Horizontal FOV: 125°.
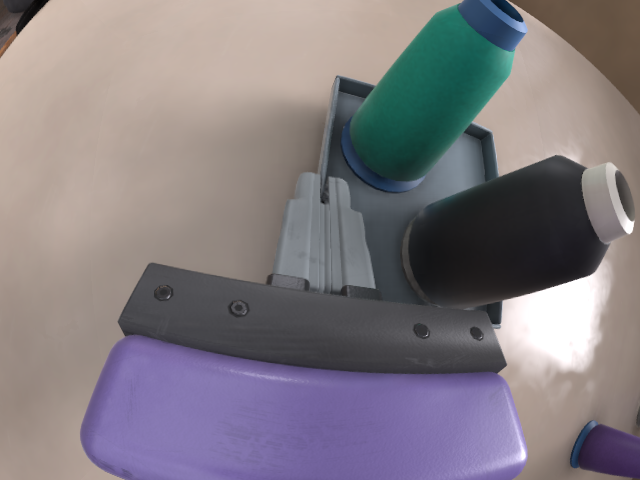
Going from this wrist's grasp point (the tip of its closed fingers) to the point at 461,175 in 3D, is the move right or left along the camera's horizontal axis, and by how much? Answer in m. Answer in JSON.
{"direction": "right", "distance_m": 0.102}

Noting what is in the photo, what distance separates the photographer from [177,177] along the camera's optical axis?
17.7 centimetres

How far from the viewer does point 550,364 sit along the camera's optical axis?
0.628 ft

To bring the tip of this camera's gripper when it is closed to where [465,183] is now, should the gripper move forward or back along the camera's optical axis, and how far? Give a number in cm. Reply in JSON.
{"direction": "forward", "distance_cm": 3.7}

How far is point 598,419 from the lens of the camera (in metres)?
0.189

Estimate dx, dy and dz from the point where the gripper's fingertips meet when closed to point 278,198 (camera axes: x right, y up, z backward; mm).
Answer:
(-26, 5, -32)

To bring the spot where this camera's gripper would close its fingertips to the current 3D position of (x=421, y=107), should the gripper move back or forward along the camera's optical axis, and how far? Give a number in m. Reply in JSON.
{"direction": "back", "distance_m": 0.042}

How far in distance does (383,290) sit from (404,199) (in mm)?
58

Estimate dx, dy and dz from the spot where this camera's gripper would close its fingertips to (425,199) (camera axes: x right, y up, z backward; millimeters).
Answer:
(68, 4, -27)

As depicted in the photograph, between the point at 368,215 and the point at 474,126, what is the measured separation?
0.118 metres

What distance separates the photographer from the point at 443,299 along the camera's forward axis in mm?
141

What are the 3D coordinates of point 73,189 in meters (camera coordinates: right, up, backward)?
(-0.184, 0.038, -0.161)

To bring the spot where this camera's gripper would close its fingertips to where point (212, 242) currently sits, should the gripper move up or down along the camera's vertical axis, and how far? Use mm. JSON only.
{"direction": "down", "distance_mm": 23}

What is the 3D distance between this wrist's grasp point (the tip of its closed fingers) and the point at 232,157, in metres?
0.075

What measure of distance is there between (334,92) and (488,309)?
0.174 meters

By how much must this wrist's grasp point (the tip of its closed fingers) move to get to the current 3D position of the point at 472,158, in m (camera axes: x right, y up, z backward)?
(0.117, 0.040, -0.045)

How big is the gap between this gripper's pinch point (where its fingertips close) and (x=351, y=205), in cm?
2.4

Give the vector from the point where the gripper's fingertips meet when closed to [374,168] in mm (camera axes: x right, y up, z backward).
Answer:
(31, 18, -5)

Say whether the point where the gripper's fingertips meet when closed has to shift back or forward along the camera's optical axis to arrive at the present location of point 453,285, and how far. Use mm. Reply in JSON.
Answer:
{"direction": "back", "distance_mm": 25}

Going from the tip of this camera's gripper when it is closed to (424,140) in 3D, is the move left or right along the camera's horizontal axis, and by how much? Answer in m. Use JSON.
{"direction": "right", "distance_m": 0.049}
